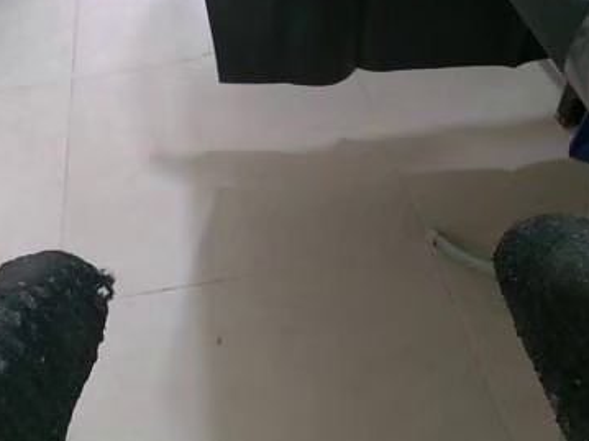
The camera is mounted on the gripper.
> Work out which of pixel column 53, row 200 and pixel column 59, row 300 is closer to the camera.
pixel column 59, row 300
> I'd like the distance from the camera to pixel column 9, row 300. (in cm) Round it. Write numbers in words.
eight centimetres
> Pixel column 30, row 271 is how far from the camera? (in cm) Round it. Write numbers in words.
nine centimetres
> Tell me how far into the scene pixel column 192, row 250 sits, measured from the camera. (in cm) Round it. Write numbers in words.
one hundred two centimetres
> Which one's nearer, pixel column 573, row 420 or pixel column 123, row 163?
pixel column 573, row 420
